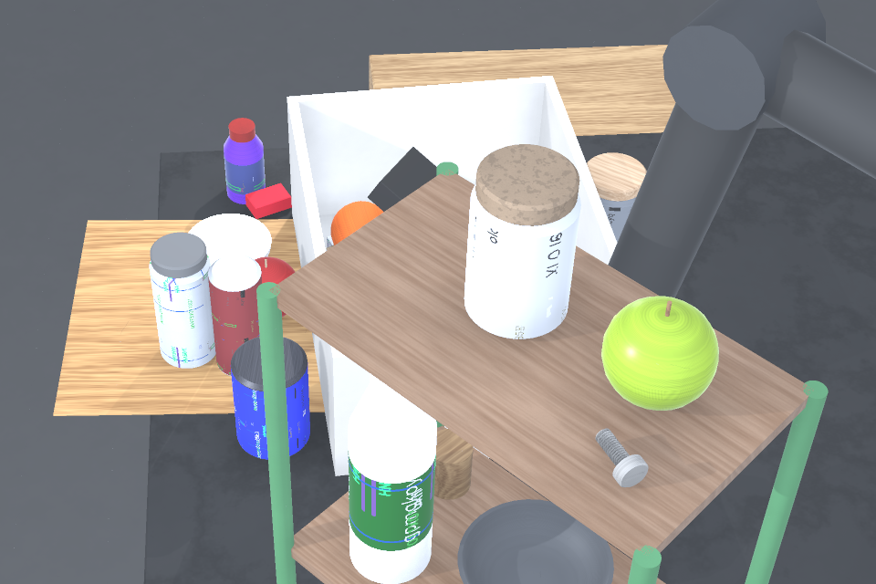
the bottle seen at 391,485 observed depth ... 102 centimetres.
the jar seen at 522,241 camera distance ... 86 centimetres.
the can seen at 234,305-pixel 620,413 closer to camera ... Pixel 620,413.
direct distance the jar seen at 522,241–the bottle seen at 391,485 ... 24 centimetres.
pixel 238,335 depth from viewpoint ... 155 centimetres.
